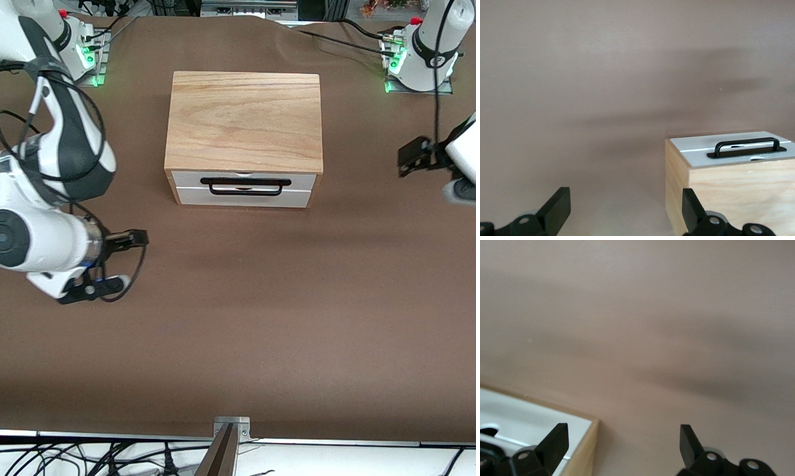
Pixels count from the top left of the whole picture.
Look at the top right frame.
To bring the tool in line with the drawer @ (733, 150), nudge it right.
